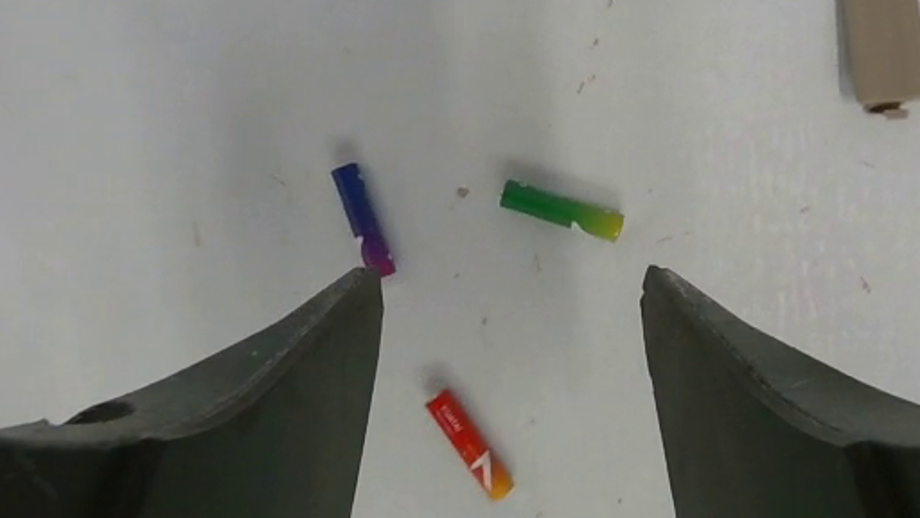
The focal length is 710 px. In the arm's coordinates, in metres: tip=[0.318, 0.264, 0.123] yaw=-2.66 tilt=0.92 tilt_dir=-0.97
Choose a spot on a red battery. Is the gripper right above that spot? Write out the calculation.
Red battery: pixel (446, 409)
Where the gripper would land: (560, 260)
Error right in the picture ≈ -0.040 m
Error up in the picture ≈ -0.053 m
Picture right, in the arm's axes = (cos(yaw), sin(yaw)) = (cos(-2.66), sin(-2.66)) = (-0.886, -0.463)
Picture up, in the arm's axes = (-sin(yaw), cos(yaw)) = (0.463, -0.886)
Move = error right · picture right + error up · picture up = -0.040 · (-0.886, -0.463) + (-0.053) · (0.463, -0.886) = (0.011, 0.065) m
New position = tip + move = (0.318, 0.264) + (0.011, 0.065) = (0.329, 0.329) m
Length of the move = √(0.011² + 0.065²) = 0.066 m
Lined up (within 0.02 m)? 0.066 ≥ 0.02, so no
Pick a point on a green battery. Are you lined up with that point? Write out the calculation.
Green battery: pixel (541, 204)
Where the gripper would land: (560, 260)
Error right in the picture ≈ -0.005 m
Error up in the picture ≈ 0.020 m
Picture right, in the arm's axes = (cos(yaw), sin(yaw)) = (cos(-2.66), sin(-2.66)) = (-0.886, -0.463)
Picture up, in the arm's axes = (-sin(yaw), cos(yaw)) = (0.463, -0.886)
Move = error right · picture right + error up · picture up = -0.005 · (-0.886, -0.463) + 0.020 · (0.463, -0.886) = (0.014, -0.015) m
New position = tip + move = (0.318, 0.264) + (0.014, -0.015) = (0.332, 0.249) m
Length of the move = √(0.014² + (-0.015)²) = 0.021 m
Lined up (within 0.02 m)? 0.021 ≥ 0.02, so no
